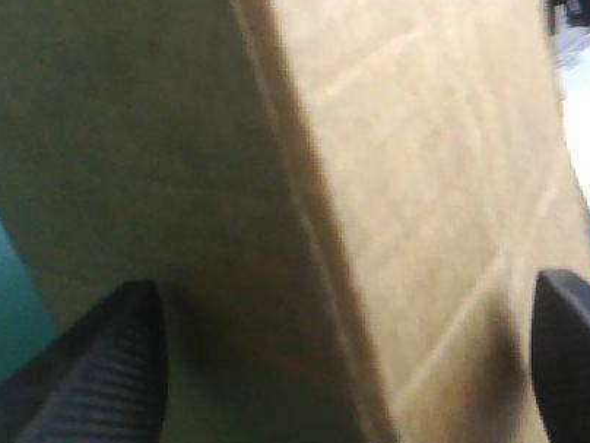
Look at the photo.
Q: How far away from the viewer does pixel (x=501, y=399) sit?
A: 12.8 centimetres or so.
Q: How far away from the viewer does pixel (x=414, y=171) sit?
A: 10.7 centimetres or so.
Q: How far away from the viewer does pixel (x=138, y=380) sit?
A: 11.0 centimetres or so.
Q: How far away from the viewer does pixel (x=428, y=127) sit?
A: 11.2 centimetres or so.
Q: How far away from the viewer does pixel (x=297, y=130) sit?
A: 8.6 centimetres or so.
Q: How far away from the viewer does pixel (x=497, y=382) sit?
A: 12.7 centimetres or so.
